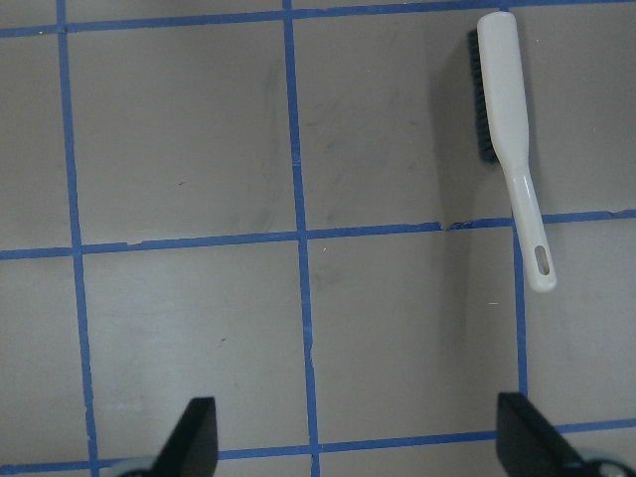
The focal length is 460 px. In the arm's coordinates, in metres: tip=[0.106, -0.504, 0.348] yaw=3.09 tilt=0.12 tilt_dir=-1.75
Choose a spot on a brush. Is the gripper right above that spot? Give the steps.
Brush: at (493, 44)
Where the gripper would land: (327, 299)
Offset right in the image ≈ 0.164 m
Offset up in the image ≈ 0.256 m
Image right, in the arm's axes = (cos(yaw), sin(yaw)) = (cos(3.09), sin(3.09)) = (-0.999, 0.052)
Image up, in the arm's axes = (-sin(yaw), cos(yaw)) = (-0.052, -0.999)
Move = offset right * image right + offset up * image up = 0.164 * (-0.999, 0.052) + 0.256 * (-0.052, -0.999) = (-0.177, -0.247) m
Target = tip + move = (0.106, -0.504) + (-0.177, -0.247) = (-0.071, -0.751) m
Distance to move = sqrt((-0.177)^2 + (-0.247)^2) = 0.304 m
Lined up (within 0.02 m)? 0.304 >= 0.02, so no
